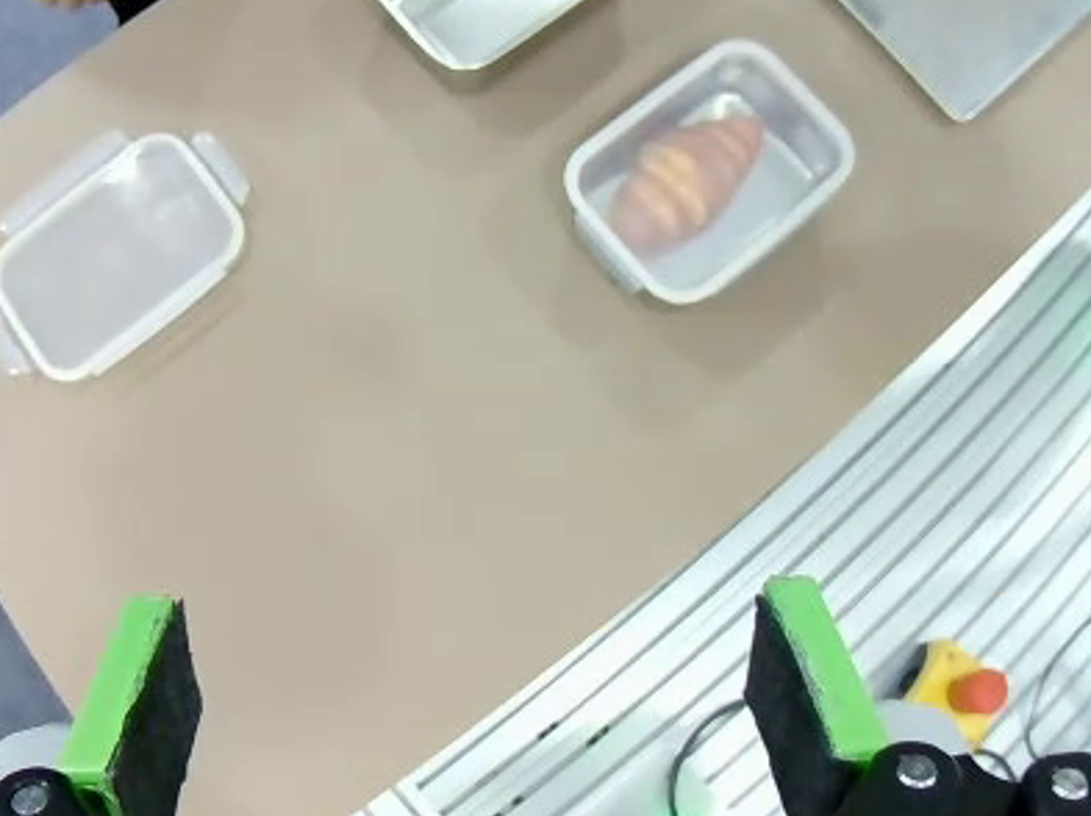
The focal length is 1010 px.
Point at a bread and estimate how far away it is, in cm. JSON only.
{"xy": [687, 173], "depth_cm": 69.2}
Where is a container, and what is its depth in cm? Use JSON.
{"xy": [803, 165], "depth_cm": 71.9}
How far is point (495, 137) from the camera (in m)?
0.742
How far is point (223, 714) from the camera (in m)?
0.646
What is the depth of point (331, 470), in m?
0.686
